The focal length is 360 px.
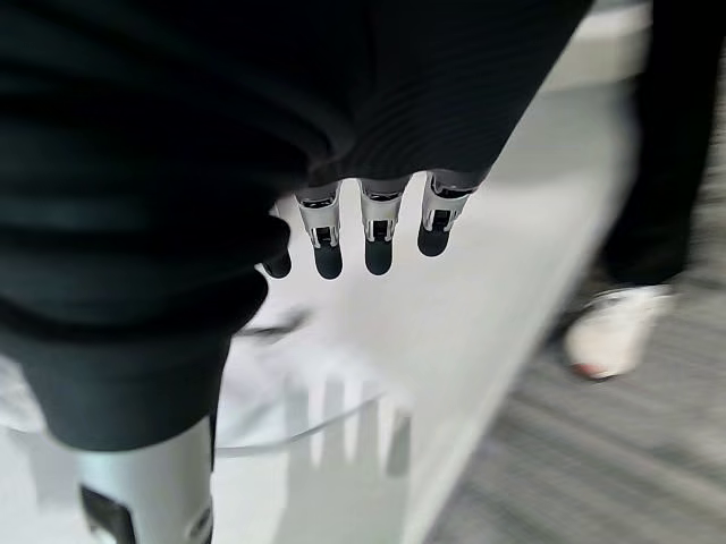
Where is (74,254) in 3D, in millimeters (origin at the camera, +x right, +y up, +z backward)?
(-34, 4, -45)

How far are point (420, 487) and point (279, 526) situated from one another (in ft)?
0.277

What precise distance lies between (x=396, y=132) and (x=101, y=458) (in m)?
0.082

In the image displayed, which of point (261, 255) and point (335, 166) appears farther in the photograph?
point (335, 166)

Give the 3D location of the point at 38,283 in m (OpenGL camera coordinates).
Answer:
(-0.039, 0.001, -0.045)

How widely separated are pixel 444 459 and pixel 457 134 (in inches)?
7.80

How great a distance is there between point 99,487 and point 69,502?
150 mm

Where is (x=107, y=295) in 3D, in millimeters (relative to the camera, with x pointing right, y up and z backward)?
(-32, -1, -48)

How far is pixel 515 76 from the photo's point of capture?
0.226 feet

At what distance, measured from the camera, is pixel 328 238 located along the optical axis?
156mm

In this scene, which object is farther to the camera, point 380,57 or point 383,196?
point 383,196

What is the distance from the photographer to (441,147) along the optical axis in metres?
0.086

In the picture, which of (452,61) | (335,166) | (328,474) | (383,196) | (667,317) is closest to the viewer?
(452,61)

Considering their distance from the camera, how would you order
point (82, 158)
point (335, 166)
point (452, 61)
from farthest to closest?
point (335, 166) → point (452, 61) → point (82, 158)

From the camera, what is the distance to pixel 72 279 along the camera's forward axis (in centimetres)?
4.6

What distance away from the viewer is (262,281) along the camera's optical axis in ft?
0.233

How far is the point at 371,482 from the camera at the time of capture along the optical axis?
0.661 ft

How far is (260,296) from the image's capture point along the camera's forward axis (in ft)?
0.227

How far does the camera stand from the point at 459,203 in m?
0.134

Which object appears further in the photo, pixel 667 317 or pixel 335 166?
pixel 667 317

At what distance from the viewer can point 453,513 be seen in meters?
0.441

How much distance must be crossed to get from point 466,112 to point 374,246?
9.3 centimetres
